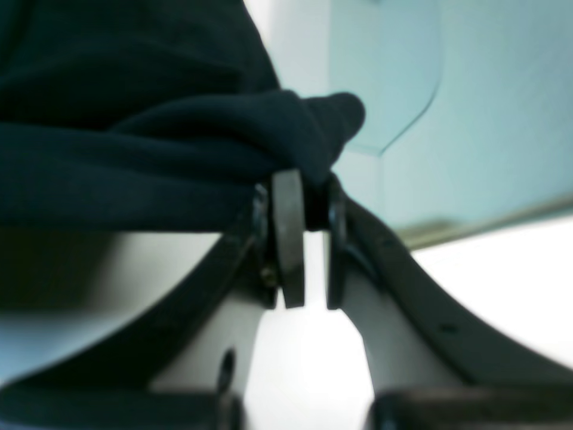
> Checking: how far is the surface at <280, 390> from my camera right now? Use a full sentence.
The estimated depth of the surface at <280, 390> from the camera is 24.9 centimeters.
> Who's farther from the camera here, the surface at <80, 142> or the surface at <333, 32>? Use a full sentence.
Between the surface at <80, 142> and the surface at <333, 32>, the more distant from the lens is the surface at <333, 32>.
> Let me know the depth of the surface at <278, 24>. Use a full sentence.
Relative to the camera, the surface at <278, 24> sits at a depth of 33.2 centimeters.
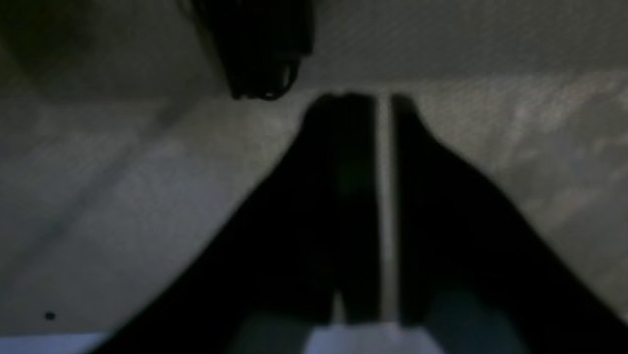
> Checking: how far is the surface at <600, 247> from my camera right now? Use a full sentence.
The estimated depth of the surface at <600, 247> from the camera is 92.5 centimeters.
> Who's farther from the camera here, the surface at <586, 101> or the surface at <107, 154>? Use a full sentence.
Between the surface at <586, 101> and the surface at <107, 154>, the more distant from the lens is the surface at <107, 154>.
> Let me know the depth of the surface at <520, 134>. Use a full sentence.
Relative to the camera, the surface at <520, 134> sits at a depth of 75.5 centimeters.
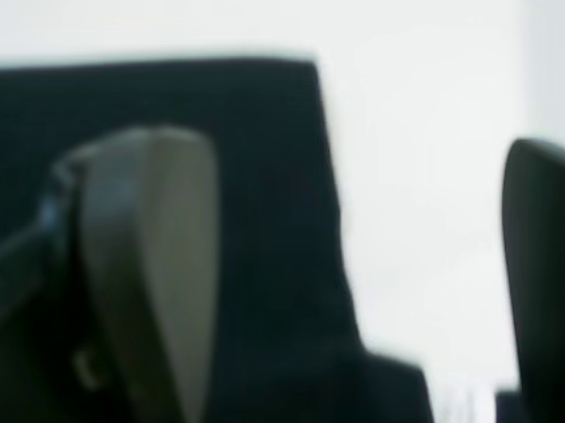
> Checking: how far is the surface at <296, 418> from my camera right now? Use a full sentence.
The estimated depth of the surface at <296, 418> from the camera is 20.4 centimeters.
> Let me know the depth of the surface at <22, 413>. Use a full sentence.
Relative to the camera, the surface at <22, 413> sits at a depth of 7.8 centimeters.
